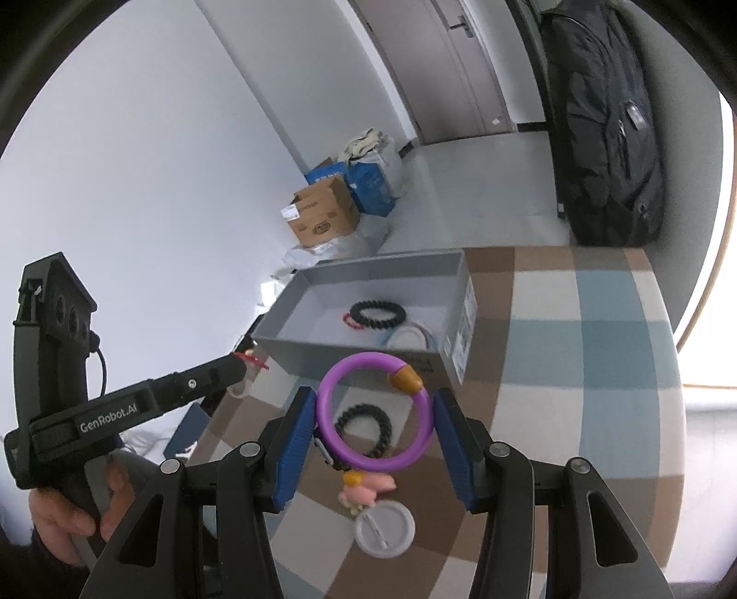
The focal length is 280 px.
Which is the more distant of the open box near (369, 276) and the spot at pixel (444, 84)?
the spot at pixel (444, 84)

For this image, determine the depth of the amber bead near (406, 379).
113 millimetres

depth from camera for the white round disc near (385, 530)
144 millimetres

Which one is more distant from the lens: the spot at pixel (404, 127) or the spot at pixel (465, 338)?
the spot at pixel (404, 127)

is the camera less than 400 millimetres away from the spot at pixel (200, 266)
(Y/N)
N

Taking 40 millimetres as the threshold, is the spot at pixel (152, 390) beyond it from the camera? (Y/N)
Y

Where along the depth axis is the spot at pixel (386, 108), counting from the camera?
1810 millimetres

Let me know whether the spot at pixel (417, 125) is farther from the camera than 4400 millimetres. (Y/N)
N

